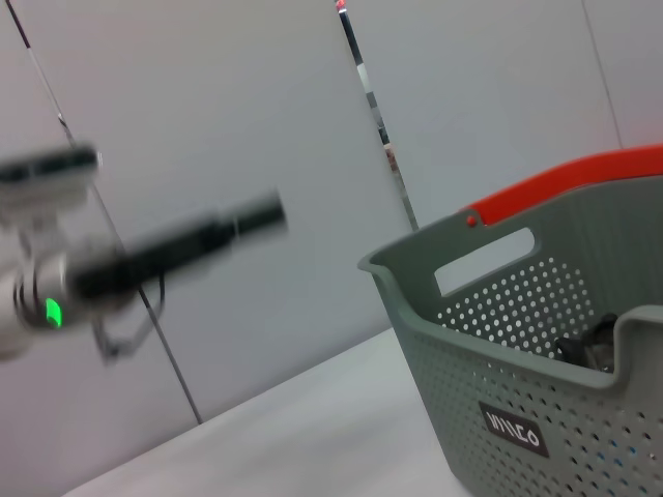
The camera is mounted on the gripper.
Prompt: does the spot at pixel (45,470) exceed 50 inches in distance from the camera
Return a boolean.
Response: False

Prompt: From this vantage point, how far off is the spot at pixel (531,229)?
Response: About 21.8 inches.

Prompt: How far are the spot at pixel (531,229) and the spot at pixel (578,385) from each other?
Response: About 11.6 inches.

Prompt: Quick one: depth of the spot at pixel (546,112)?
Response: About 25.8 inches.

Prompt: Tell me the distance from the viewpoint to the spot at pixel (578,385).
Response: About 11.0 inches.

